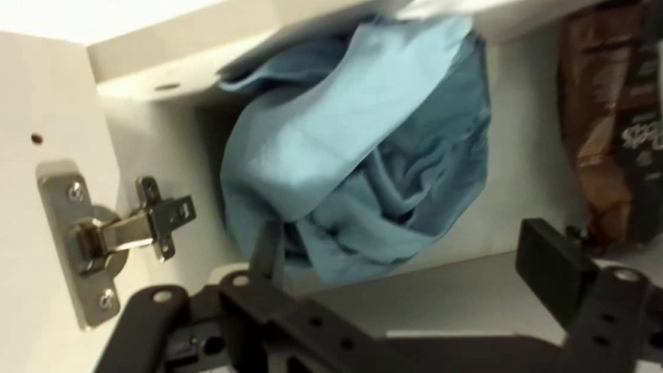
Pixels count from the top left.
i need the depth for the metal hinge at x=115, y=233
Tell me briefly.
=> The z-distance from the camera to the metal hinge at x=115, y=233 is 198 mm.
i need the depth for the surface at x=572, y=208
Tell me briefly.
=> The z-distance from the camera to the surface at x=572, y=208 is 464 mm.
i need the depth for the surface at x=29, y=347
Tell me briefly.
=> The z-distance from the camera to the surface at x=29, y=347 is 153 mm.
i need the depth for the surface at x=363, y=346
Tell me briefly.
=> The z-distance from the camera to the surface at x=363, y=346 is 84 mm.
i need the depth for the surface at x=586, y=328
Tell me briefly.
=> The z-distance from the camera to the surface at x=586, y=328 is 90 mm.
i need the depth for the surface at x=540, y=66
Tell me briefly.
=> The z-distance from the camera to the surface at x=540, y=66 is 442 mm.
